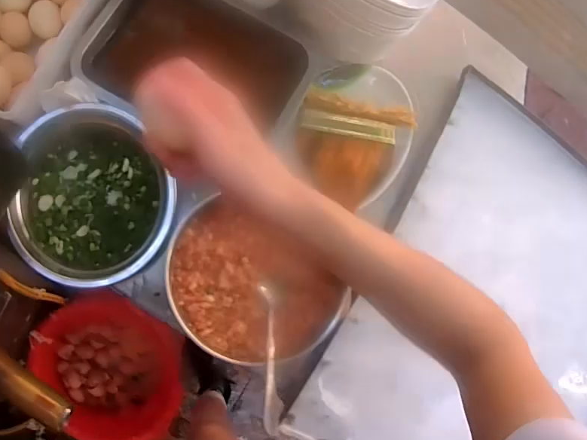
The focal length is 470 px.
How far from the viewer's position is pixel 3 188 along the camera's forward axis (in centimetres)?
41.3

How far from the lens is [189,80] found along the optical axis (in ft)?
0.979

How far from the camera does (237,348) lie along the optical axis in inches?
17.58

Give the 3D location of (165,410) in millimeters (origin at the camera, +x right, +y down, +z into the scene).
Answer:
(-289, 447, 979)

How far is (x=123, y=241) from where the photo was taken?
1.609 feet

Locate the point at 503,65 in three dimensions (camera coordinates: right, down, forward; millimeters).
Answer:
(334, -234, 650)

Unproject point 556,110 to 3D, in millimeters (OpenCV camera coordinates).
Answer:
(439, -168, 670)

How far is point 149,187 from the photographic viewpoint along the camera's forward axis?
1.615ft

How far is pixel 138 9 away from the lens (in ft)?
1.673

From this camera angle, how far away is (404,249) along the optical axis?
1.084 ft

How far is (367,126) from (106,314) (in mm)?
784

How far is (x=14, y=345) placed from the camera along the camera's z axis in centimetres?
84.2

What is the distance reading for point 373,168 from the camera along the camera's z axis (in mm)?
554

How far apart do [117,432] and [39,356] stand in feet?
0.931
